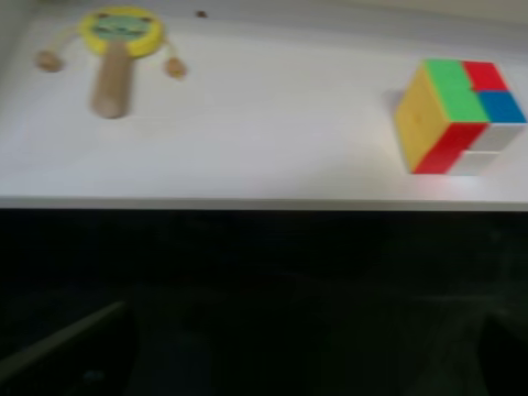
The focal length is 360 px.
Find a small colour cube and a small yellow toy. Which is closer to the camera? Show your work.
Small colour cube: at (460, 119), depth ≈ 20.6 cm
Small yellow toy: at (120, 31), depth ≈ 26.9 cm
Comparison: 20.6 < 26.9
Closer: small colour cube
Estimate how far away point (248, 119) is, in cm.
24.9
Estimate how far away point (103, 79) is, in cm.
24.2
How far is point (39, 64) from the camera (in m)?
0.241
